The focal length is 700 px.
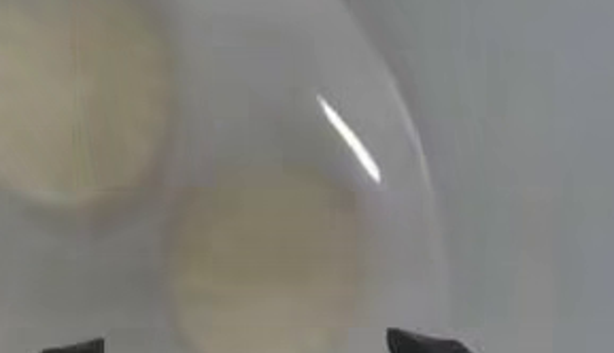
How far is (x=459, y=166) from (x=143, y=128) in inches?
6.12

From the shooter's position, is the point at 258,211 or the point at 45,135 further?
the point at 258,211

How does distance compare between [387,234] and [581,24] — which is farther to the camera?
[581,24]

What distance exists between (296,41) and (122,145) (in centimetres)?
8.1

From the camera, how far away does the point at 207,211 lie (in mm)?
277

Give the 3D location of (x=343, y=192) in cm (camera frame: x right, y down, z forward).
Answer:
(1.4, 0.7, 29.5)

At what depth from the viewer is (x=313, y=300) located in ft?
0.953

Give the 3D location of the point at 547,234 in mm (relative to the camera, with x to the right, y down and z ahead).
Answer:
(118, 29, 365)

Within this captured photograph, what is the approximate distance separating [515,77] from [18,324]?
0.848 ft

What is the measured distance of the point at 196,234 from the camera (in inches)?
10.81

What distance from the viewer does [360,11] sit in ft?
1.058

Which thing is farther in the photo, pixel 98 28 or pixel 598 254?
pixel 598 254

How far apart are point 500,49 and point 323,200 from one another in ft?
0.426

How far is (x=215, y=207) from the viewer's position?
27.9cm

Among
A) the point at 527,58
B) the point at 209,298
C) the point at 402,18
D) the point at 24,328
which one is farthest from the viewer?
the point at 527,58

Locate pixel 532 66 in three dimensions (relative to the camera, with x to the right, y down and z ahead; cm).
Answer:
(11.1, -5.4, 36.6)

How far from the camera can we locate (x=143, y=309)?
26.4 cm

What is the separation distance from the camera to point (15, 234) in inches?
9.59

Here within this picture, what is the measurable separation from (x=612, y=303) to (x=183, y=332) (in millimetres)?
234

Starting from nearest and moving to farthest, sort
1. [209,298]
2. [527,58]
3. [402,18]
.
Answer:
[209,298], [402,18], [527,58]

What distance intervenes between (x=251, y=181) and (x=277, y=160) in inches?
0.54

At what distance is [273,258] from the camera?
0.287m

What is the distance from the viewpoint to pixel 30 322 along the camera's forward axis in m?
0.244
